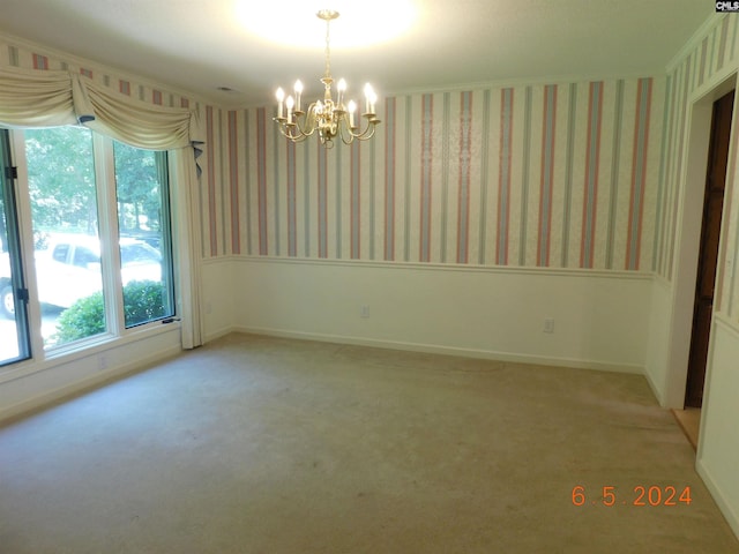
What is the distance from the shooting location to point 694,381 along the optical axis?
3266 mm

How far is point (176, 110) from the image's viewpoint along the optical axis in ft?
13.8

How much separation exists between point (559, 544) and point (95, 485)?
2.29m

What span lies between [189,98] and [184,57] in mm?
1153

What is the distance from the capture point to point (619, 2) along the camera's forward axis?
248 centimetres

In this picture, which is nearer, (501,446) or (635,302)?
(501,446)

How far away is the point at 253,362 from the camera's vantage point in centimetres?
426

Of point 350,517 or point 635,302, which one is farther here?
point 635,302

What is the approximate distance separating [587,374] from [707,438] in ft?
5.21

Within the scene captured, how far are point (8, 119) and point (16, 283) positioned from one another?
1117 millimetres

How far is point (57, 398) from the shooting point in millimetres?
3406

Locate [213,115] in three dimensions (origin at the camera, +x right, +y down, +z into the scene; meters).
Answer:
(-1.67, -1.72, 4.82)

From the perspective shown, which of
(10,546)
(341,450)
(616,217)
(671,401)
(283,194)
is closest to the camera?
(10,546)

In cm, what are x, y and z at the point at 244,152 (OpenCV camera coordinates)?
(-139, -138, 500)

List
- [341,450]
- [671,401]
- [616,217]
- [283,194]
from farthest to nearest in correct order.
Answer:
1. [283,194]
2. [616,217]
3. [671,401]
4. [341,450]

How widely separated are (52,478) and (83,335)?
1644 mm

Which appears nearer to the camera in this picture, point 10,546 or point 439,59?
point 10,546

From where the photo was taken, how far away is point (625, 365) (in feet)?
13.2

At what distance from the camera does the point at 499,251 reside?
4.25 meters

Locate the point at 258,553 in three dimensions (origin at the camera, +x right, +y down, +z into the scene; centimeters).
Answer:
(-47, 116, 189)

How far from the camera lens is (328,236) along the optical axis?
483 centimetres

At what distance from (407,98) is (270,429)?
3226mm

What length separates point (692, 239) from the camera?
308cm
